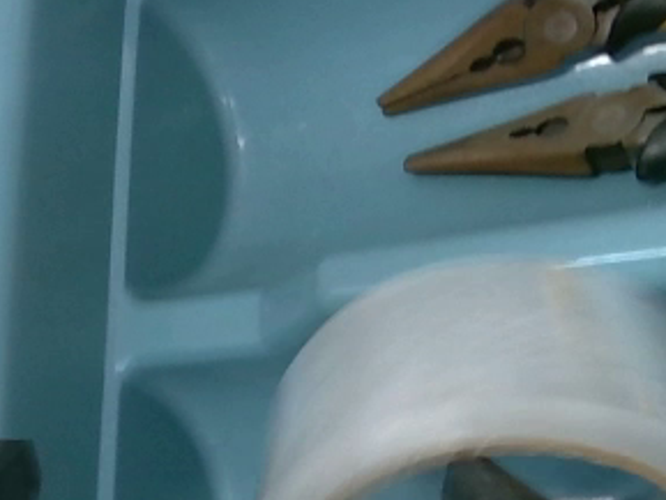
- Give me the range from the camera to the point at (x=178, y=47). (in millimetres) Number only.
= 292
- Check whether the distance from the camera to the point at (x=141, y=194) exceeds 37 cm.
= No
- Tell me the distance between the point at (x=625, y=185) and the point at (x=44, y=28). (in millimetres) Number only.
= 164
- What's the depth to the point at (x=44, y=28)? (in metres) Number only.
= 0.259
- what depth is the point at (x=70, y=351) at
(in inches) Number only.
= 9.6
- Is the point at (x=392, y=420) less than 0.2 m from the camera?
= Yes
